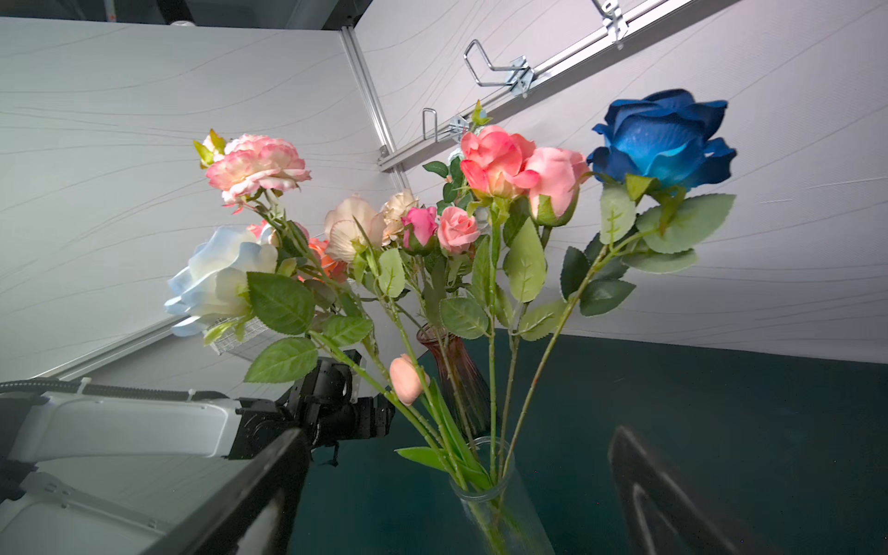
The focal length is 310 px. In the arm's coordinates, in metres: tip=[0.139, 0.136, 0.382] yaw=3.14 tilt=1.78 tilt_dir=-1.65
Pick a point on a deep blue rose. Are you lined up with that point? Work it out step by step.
Deep blue rose: at (666, 139)
Spot straight below the gripper: below the picture
Error right in the picture ≈ 0.145 m
Error up in the picture ≈ 0.106 m
Picture right, in the arm's axes = (cos(yaw), sin(yaw)) = (cos(3.14), sin(3.14)) = (-1.000, 0.002)
Picture up, in the arm's axes = (-sin(yaw), cos(yaw)) = (-0.002, -1.000)
Move = error right × picture right + error up × picture up = 0.145 × (-1.000, 0.002) + 0.106 × (-0.002, -1.000) = (-0.145, -0.106) m
Goal = tip + move = (0.139, 0.136) + (-0.145, -0.106) = (-0.006, 0.030) m
Length of the move = √((-0.145)² + (-0.106)²) = 0.180 m
Lined up (within 0.02 m)? 0.180 ≥ 0.02, so no
